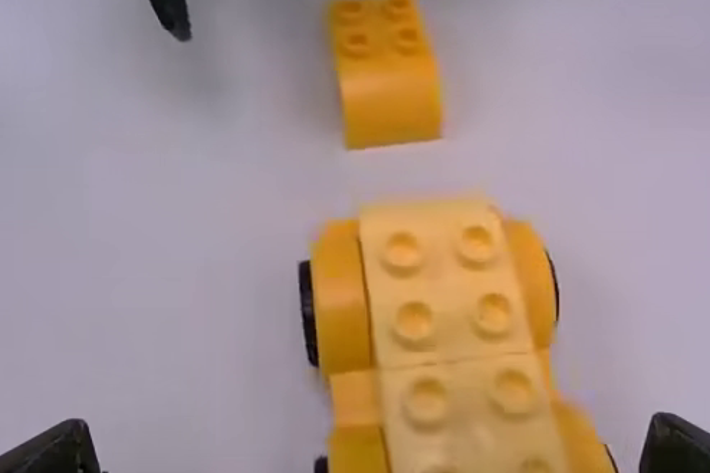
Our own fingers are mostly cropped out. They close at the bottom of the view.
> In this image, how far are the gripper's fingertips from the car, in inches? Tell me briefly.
approx 0.9 in
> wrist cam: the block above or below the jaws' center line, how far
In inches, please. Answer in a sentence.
It's 1.8 in up.
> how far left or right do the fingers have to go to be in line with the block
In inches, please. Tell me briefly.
Approximately 0.2 in right.
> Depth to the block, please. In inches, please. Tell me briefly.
Somewhere near 6.9 in.
